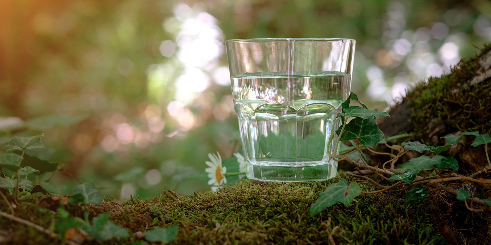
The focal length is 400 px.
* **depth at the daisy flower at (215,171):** 332mm
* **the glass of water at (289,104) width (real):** 99mm
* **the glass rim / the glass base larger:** the glass rim
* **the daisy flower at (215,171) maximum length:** 29mm
